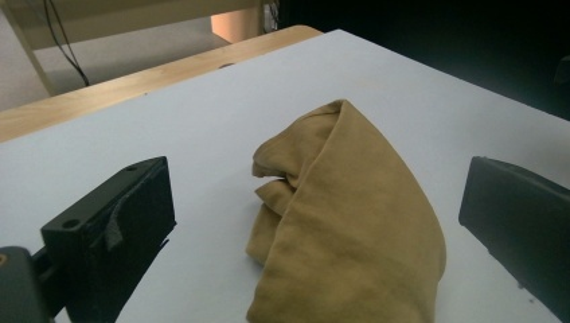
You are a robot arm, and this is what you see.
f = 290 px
Q1. I want to know how far the spot at column 139, row 43 is from the spot at column 448, row 140. I need it in cm.
A1. 221.9

Q2. closer to camera: the spot at column 139, row 43 or the spot at column 117, row 197?
A2. spot at column 117, row 197

Q3. Which is the more faraway one, the spot at column 448, row 140 or the spot at column 75, row 84?
A3. spot at column 75, row 84

